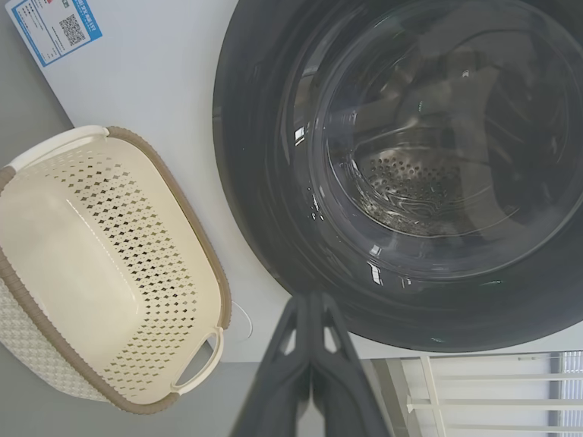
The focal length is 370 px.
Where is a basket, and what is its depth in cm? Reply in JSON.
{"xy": [79, 263], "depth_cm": 46.4}
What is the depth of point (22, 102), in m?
0.420
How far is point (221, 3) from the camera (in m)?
0.346
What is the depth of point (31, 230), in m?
0.416
